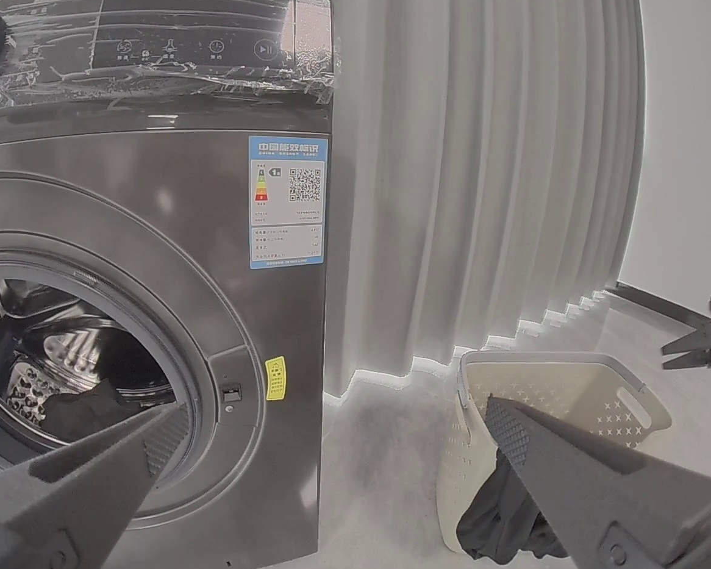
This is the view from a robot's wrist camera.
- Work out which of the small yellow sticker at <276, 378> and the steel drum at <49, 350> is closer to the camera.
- The small yellow sticker
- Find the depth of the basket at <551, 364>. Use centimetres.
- 61.3 centimetres
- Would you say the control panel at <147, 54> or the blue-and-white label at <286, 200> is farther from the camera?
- The blue-and-white label
